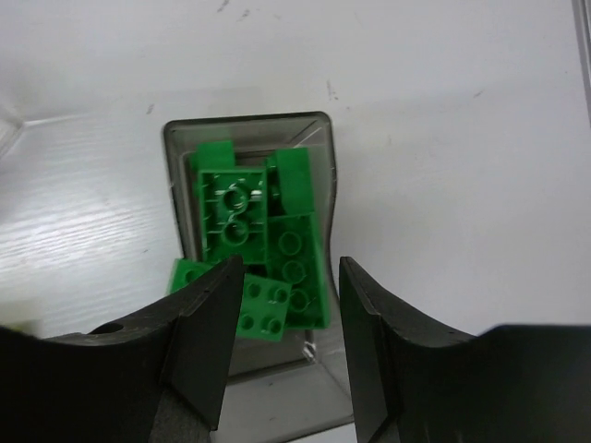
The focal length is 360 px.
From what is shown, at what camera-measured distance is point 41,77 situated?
0.200 m

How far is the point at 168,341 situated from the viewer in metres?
0.073

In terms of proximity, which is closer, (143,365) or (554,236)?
(143,365)

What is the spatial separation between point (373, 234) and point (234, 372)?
13.1 cm

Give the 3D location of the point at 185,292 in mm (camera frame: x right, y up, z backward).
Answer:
(-34, -21, -103)

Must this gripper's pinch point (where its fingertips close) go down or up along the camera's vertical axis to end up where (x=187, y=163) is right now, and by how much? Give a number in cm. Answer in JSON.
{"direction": "up", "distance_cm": 4.7}

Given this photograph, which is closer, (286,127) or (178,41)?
(286,127)

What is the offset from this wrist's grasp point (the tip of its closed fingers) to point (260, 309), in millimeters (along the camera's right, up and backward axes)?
(-16, -28, -37)

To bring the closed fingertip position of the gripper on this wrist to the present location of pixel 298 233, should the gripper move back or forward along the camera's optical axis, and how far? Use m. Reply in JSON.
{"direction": "forward", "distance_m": 0.046}

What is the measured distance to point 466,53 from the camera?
27.7 centimetres

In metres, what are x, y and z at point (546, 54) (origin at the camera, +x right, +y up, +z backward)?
(0.202, 0.136, -0.298)

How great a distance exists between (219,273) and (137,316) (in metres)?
0.038

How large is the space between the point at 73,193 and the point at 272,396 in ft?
0.548

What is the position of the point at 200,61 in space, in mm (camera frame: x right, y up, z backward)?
(-64, 98, -224)

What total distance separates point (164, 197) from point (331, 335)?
143mm

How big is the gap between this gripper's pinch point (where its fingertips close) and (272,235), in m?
0.048

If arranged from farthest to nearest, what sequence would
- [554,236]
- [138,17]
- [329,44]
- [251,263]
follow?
[554,236] → [329,44] → [138,17] → [251,263]

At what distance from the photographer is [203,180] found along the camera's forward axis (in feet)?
0.566

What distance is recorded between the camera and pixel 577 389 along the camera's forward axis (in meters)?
0.031

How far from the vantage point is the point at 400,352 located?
0.184ft

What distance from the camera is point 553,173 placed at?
0.302 m

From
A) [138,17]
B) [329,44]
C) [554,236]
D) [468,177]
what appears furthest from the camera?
[554,236]

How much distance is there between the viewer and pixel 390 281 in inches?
10.31

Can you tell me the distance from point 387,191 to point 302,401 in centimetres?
14.8

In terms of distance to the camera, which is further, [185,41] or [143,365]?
[185,41]

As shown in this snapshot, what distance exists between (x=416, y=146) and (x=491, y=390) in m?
0.250

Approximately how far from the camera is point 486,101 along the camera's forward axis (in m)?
0.282
